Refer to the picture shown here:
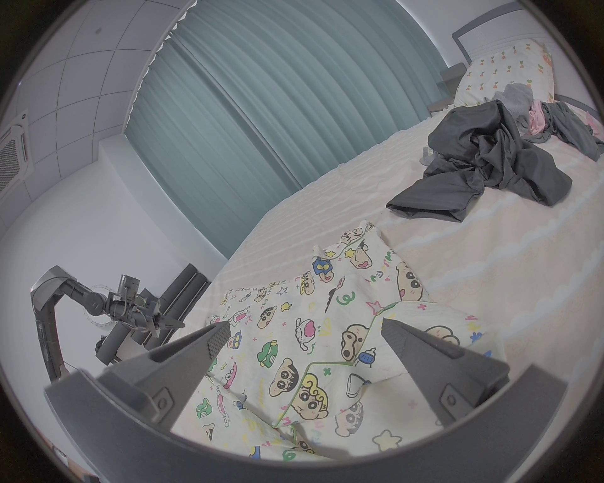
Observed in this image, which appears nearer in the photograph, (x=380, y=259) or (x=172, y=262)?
(x=380, y=259)

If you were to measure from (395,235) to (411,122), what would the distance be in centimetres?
136.6

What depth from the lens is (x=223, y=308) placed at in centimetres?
45.5

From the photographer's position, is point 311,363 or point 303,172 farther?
point 303,172

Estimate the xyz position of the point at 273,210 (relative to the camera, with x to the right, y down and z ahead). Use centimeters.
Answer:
(-22.2, -24.8, 128.6)

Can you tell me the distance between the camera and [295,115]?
1120 mm

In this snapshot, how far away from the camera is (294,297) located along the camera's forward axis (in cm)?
29.5

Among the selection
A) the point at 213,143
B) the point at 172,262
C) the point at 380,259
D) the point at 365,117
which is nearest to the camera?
the point at 380,259

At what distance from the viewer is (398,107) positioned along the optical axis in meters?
0.909

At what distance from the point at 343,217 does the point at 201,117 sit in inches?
71.06

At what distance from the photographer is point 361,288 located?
0.614 feet

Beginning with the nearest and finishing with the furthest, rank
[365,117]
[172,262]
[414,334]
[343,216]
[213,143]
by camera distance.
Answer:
[414,334] < [343,216] < [365,117] < [213,143] < [172,262]

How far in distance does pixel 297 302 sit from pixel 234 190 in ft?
5.570

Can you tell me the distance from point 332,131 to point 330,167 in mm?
299

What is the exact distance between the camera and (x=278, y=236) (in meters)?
0.656

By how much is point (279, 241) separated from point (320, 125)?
3.602 feet

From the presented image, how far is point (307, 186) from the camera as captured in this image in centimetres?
116.2

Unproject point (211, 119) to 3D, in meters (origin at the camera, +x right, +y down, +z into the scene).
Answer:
(-0.879, -1.190, 1.223)

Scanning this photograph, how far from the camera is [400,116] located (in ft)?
3.096

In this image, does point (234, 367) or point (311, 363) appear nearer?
point (311, 363)

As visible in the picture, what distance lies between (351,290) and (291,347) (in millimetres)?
119

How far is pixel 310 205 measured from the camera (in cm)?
71.3

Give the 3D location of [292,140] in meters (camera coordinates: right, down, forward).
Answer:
(-0.078, -0.861, 1.248)
